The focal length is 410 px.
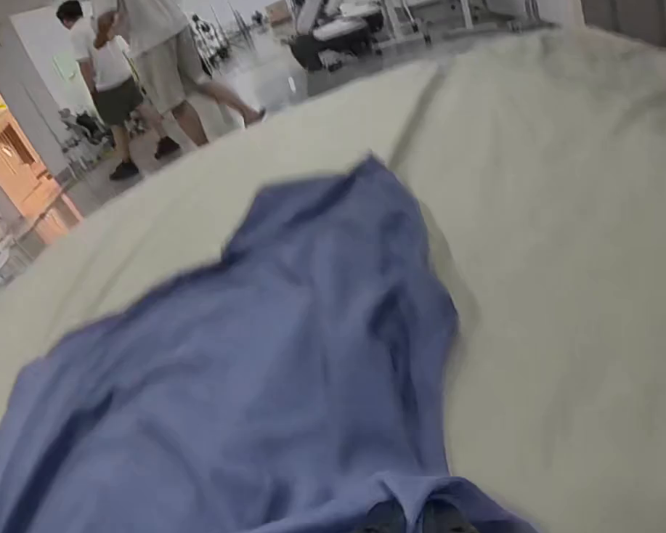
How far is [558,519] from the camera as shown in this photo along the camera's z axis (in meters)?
0.159

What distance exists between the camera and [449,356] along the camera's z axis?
0.265 metres

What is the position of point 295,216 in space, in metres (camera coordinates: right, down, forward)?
(-0.041, -0.055, 0.449)

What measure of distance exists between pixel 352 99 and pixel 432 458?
756 mm

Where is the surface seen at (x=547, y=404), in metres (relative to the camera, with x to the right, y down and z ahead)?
(0.125, 0.079, 0.210)

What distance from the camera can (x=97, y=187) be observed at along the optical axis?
4142mm

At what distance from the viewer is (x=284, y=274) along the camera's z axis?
405 mm

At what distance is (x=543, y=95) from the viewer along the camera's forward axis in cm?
52.8

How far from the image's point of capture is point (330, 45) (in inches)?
134.96

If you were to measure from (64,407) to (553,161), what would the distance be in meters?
0.619

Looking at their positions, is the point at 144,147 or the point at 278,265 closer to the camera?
the point at 278,265

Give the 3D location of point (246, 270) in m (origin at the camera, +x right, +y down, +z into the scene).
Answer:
(-0.092, 0.003, 0.439)

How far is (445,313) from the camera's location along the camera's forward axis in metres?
0.286

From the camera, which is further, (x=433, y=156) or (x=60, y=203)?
(x=60, y=203)

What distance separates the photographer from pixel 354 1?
158.09 inches

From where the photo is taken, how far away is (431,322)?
28.3cm

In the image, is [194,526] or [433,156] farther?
[433,156]

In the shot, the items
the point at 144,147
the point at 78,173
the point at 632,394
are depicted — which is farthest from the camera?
the point at 78,173

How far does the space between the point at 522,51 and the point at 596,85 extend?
298mm

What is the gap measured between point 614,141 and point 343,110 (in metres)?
0.511

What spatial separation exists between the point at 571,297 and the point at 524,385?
3.18 inches

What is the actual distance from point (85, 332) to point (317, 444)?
44.7 cm

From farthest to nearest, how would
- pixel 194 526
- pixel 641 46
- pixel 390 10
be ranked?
pixel 390 10, pixel 641 46, pixel 194 526
